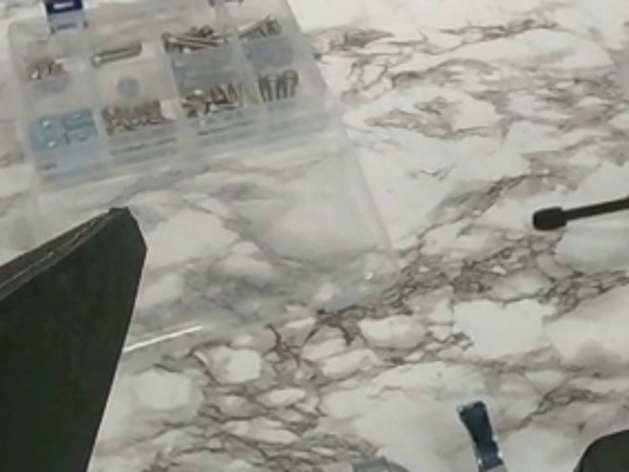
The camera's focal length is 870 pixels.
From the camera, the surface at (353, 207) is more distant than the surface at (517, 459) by 0.100 meters.
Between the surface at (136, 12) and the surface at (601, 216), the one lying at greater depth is the surface at (136, 12).
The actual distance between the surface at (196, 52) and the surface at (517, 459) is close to 0.370 meters.
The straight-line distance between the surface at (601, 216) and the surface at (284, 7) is 0.290 meters.
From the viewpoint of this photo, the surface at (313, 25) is 0.695 meters away.
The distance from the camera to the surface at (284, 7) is 0.671 meters.
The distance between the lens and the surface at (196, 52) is 0.656 meters.
